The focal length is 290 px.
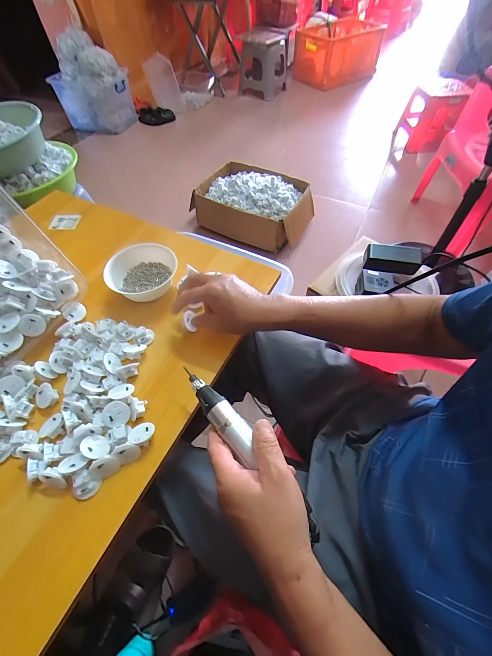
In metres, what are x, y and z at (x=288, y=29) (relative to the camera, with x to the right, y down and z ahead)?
(0.222, -1.575, 1.531)

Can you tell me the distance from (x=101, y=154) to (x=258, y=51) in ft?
3.279

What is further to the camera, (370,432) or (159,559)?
(159,559)

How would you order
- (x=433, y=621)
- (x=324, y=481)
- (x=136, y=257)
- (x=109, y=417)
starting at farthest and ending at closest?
(x=136, y=257)
(x=324, y=481)
(x=109, y=417)
(x=433, y=621)

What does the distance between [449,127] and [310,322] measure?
169.4 cm

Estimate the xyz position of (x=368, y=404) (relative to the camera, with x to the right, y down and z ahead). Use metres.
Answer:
(0.193, 0.121, 0.456)

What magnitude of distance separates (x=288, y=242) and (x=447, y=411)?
94.0 cm

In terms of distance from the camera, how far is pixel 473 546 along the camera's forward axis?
0.228 m

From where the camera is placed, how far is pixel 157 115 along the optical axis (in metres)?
1.638

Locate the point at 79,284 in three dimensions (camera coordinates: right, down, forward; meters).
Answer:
(-0.268, -0.070, 0.467)

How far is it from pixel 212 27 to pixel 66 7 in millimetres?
960

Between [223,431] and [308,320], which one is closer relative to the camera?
[223,431]

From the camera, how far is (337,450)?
1.414 ft

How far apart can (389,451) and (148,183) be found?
2122 millimetres

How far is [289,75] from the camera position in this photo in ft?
5.478

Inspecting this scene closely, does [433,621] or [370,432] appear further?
[370,432]

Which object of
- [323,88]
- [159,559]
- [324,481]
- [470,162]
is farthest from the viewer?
[323,88]

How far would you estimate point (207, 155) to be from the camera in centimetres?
190.6

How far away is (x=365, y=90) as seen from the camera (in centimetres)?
218.5

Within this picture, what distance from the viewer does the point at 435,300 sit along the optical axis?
1.203 ft

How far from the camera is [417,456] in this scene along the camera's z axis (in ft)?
1.052

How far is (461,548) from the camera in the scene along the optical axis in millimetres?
235

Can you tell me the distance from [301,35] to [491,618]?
220.3 centimetres
